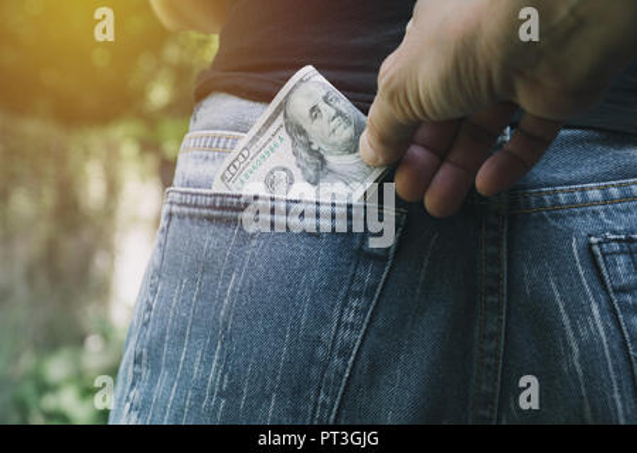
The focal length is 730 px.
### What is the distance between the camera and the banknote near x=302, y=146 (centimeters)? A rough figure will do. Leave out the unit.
39

